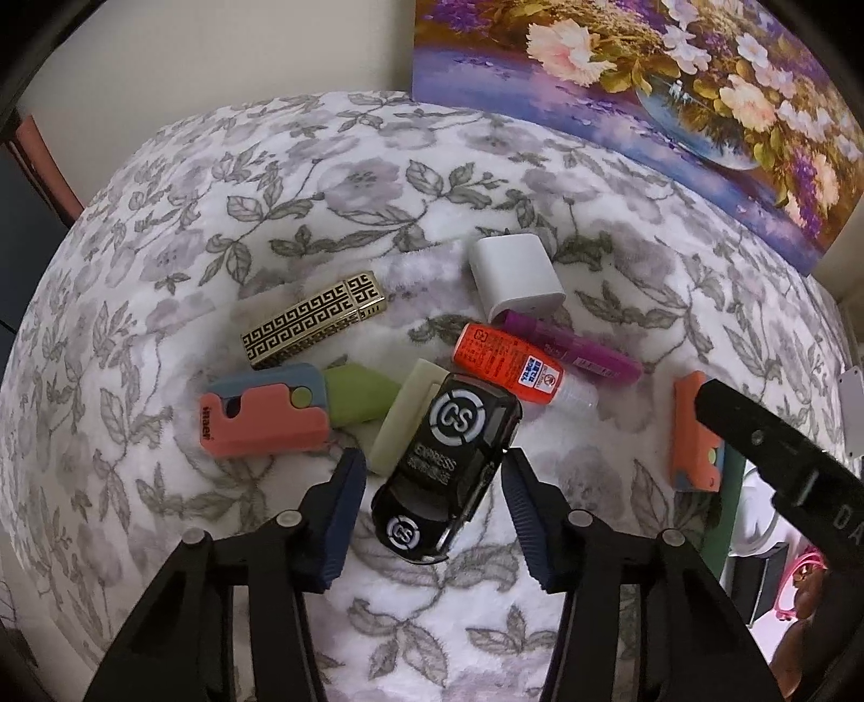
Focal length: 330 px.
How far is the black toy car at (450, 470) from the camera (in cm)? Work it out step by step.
True size ~ 3.0 cm
Opposite edges: (407, 446), (486, 491)
Size in pixels = sqrt((486 - 407)**2 + (491 - 446)**2) = 91 px
Depth = focal length * true size / size in pixels = 330 * 3.0 / 91 = 10.9 cm
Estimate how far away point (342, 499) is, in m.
0.086
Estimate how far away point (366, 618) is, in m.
0.124
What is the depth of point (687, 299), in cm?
18.9
